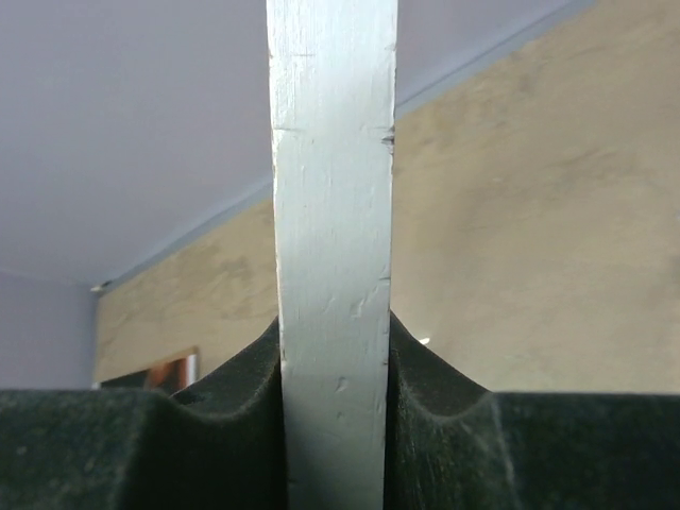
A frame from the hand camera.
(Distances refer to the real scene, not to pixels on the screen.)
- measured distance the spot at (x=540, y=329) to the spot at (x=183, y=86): 18 inches
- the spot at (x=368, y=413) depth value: 4 inches
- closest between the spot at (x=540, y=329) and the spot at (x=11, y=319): the spot at (x=540, y=329)
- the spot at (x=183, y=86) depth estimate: 21 inches
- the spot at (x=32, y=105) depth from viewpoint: 21 inches
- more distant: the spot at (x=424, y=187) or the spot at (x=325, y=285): the spot at (x=424, y=187)
